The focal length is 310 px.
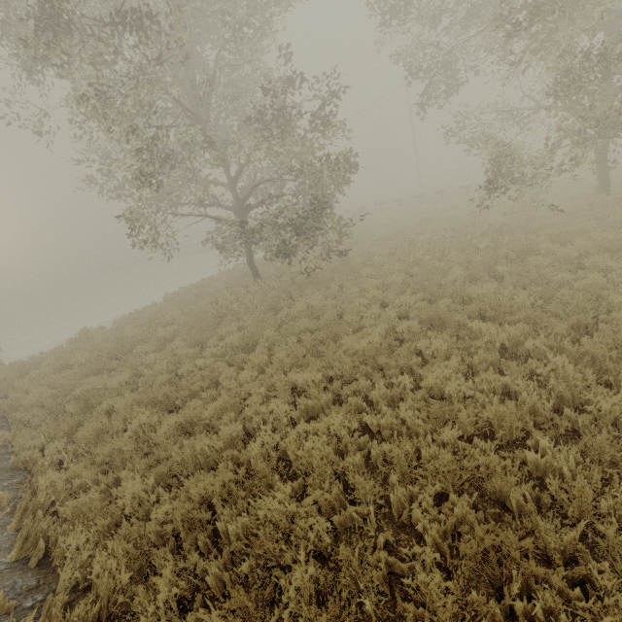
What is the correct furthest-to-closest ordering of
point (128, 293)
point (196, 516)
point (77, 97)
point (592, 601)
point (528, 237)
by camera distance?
point (128, 293), point (528, 237), point (77, 97), point (196, 516), point (592, 601)

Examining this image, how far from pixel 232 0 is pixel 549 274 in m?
13.2

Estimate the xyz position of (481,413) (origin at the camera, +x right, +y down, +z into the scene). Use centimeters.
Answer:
(245, 147, 447)

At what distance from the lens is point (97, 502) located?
15.6 feet

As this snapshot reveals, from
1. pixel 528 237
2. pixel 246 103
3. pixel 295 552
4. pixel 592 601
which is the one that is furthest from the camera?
pixel 246 103

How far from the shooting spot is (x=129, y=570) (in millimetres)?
3902

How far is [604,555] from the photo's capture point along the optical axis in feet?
9.60

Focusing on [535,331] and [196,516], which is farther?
[535,331]

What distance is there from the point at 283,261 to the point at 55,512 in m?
9.43

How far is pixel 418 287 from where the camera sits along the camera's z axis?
987cm

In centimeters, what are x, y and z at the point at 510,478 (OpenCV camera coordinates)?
(230, 193, 357)

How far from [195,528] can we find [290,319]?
7104mm

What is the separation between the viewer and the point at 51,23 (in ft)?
25.0

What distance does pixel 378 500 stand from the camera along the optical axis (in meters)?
4.14

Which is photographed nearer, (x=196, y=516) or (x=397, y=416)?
(x=196, y=516)

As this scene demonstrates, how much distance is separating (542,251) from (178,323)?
1407cm

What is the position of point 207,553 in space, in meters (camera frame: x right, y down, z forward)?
(-1.39, 3.26, 4.18)

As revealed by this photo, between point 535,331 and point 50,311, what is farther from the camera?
point 50,311

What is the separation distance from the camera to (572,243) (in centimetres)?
995

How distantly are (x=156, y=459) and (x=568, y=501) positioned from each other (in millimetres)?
6307

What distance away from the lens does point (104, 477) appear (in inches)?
225

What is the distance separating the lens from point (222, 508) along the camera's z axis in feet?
14.6
